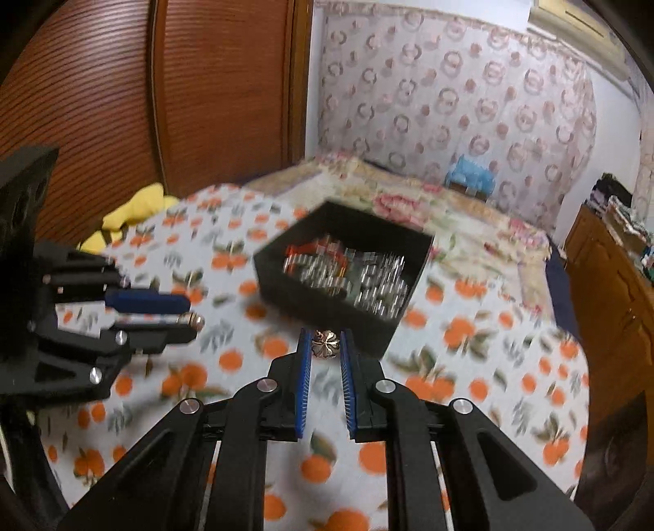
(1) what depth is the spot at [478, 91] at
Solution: It's roughly 119.5 centimeters from the lens.
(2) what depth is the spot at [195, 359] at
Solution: It's roughly 18.8 centimeters from the lens.
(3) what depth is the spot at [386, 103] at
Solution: It's roughly 161.6 centimeters from the lens.
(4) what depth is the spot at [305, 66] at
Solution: It's roughly 160.8 centimeters from the lens.
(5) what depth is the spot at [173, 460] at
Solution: It's roughly 4.2 centimeters from the lens.
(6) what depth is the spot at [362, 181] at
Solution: It's roughly 121.3 centimeters from the lens.
